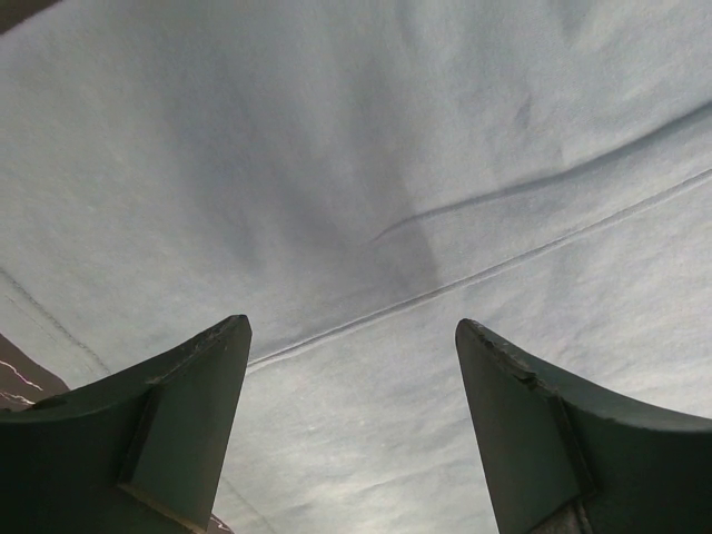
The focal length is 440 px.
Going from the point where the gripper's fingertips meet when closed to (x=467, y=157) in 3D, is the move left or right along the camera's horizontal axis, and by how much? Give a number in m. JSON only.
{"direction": "right", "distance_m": 0.040}

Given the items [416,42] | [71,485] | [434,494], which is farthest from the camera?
[434,494]

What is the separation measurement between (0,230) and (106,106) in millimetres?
69

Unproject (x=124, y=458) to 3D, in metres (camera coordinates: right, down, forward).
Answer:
(-0.039, 0.032, 0.073)

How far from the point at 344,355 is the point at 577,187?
0.12 metres

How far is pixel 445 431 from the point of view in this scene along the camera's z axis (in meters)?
0.23

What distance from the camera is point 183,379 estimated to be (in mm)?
95

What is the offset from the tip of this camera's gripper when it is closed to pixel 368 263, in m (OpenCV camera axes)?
(0.006, -0.022, 0.023)

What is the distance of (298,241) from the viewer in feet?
0.55

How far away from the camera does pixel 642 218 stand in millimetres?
164

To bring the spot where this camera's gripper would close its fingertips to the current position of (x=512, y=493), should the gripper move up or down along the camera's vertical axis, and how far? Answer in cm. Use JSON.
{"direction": "down", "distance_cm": 3.1}

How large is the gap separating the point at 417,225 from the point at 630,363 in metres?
0.13

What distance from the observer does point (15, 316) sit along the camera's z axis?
182 mm

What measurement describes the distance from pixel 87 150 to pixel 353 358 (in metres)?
0.13

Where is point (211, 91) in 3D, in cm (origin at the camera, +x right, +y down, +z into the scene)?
(-4.7, -5.7, 13.8)

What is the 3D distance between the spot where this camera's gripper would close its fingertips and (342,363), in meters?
0.06

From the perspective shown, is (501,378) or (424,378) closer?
(501,378)

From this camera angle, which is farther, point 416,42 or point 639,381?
point 639,381

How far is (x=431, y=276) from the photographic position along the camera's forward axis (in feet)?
0.58

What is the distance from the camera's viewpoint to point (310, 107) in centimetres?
14.1

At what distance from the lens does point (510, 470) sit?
9.9 cm

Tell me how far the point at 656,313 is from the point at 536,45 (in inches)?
5.08

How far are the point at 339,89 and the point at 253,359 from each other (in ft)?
0.40

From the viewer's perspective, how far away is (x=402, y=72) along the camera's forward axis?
136 mm

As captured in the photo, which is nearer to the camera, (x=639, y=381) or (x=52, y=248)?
(x=52, y=248)

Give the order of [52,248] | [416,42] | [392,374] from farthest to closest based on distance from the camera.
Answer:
[392,374], [52,248], [416,42]

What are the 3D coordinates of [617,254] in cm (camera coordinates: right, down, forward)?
(10.4, -0.7, 17.2)
